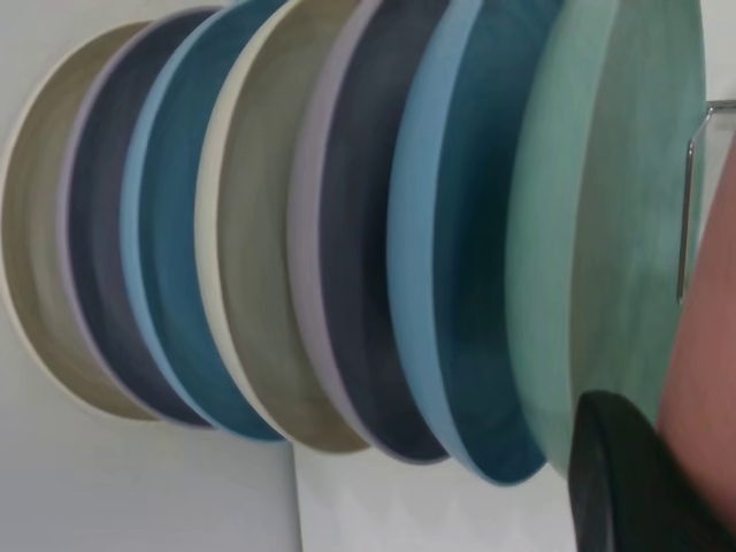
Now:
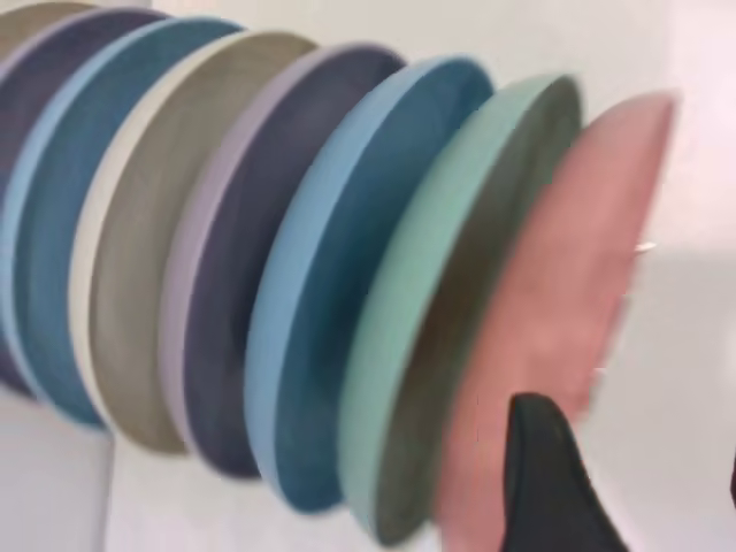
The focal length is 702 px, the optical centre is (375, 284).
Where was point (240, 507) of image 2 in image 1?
[433, 478]
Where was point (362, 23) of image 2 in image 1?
out of view
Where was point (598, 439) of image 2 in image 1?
out of view
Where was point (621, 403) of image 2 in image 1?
out of view
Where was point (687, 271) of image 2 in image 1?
out of view
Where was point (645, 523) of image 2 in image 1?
out of view
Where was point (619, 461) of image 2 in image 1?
out of view
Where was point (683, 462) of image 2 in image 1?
out of view
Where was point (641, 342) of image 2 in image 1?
out of view
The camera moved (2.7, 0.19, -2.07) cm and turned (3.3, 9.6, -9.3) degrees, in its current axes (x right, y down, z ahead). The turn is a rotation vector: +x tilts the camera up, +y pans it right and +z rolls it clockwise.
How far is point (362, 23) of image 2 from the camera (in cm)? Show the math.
In image 1: out of view, so can't triangulate
Depth by eye ≈ 40.5 cm
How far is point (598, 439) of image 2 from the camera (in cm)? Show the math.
In image 1: out of view, so can't triangulate
Depth by eye ≈ 37.9 cm
